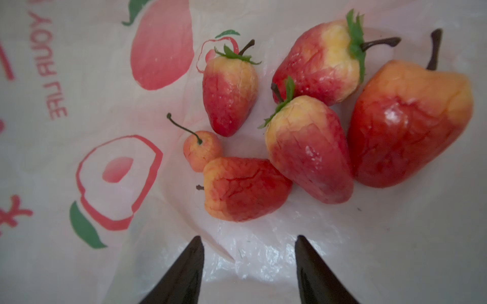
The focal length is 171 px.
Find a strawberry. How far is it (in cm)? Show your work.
Location: (229, 97)
Edges: (202, 90), (258, 92)
Size in pixels = √((258 − 202)² + (92 − 90)²) = 56 px
True size ≈ 5.4 cm
Depth = focal length × true size ÷ size in pixels = 171 × 5.4 ÷ 56 = 16.5 cm
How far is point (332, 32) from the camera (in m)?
0.119
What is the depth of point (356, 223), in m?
0.128
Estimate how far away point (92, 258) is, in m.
0.254
